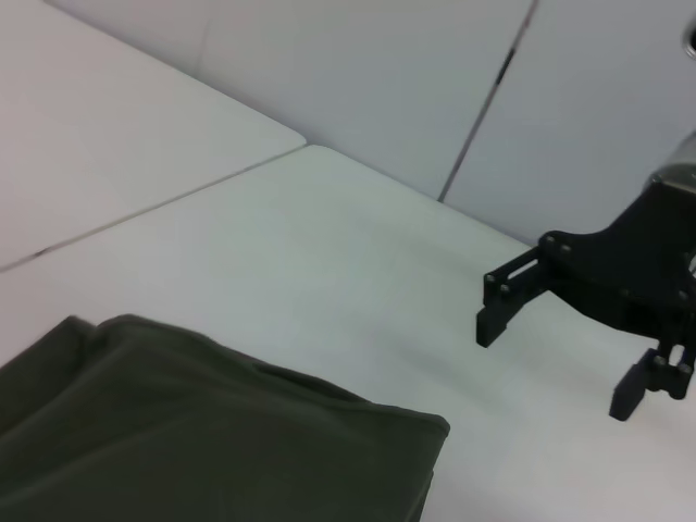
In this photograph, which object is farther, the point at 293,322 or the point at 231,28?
the point at 231,28

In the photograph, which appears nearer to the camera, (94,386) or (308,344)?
(94,386)

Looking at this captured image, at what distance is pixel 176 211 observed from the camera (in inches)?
22.96

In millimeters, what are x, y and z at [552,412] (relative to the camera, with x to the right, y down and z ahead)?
(167, 116, 523)

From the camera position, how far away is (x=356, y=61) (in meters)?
0.830

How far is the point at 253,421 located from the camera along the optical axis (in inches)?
15.68

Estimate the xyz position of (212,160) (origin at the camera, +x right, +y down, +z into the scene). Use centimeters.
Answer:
(-13.5, -11.1, 70.3)

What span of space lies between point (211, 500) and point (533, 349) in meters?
0.356

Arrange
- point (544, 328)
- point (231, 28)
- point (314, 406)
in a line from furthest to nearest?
point (231, 28), point (544, 328), point (314, 406)

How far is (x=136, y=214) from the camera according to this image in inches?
21.85

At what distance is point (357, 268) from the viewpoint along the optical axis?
0.615 metres

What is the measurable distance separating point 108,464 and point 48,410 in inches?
1.83

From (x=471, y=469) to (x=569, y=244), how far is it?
0.163 m

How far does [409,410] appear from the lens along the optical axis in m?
0.456

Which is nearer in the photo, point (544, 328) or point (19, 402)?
point (19, 402)

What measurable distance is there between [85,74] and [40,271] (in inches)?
16.02

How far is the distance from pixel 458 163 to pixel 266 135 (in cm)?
24.1

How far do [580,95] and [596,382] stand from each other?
13.03 inches

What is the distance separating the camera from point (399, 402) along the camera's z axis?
463 millimetres

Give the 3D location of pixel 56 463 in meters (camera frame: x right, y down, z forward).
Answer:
(-0.140, 0.098, 0.329)

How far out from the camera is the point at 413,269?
655 mm

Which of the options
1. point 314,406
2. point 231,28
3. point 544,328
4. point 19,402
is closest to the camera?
point 19,402

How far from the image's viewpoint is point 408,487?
0.397 m
